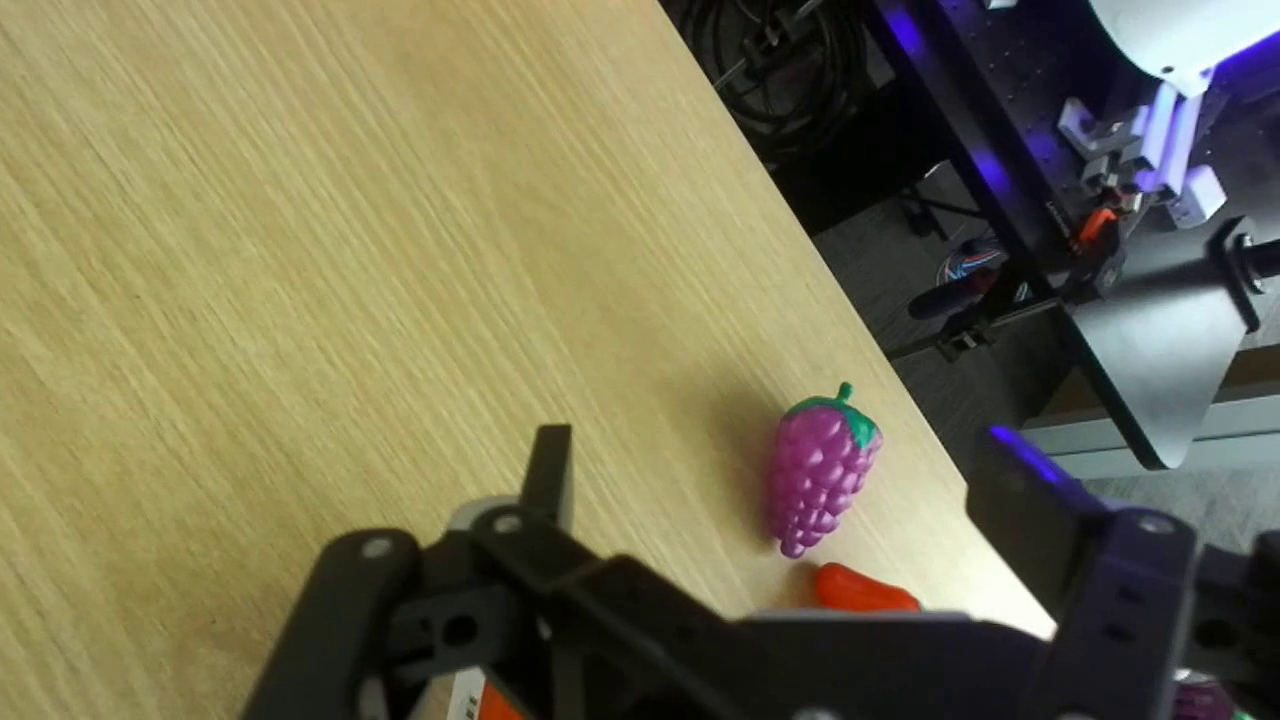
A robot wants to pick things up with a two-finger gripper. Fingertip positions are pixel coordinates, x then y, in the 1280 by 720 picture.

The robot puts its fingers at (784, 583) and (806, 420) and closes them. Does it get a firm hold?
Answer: No

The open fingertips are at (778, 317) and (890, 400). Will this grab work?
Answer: No

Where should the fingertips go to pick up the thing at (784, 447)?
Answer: [[738, 427], [862, 507]]

